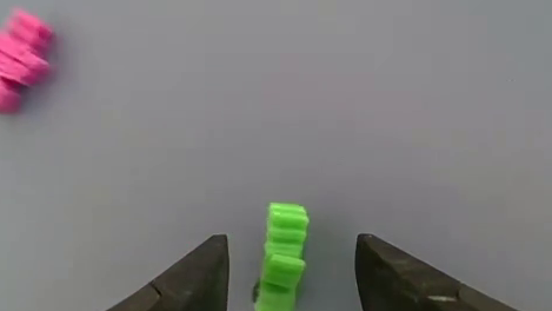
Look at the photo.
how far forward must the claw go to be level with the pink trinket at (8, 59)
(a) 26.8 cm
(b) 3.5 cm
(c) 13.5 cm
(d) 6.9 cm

b

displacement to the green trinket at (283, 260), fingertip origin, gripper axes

left by 0.4 cm / down by 0.1 cm / back by 0.2 cm

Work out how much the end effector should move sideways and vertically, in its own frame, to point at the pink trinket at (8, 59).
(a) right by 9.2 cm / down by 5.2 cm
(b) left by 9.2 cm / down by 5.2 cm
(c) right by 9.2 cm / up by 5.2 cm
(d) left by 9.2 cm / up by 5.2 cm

d

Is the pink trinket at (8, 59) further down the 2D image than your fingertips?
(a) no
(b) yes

a

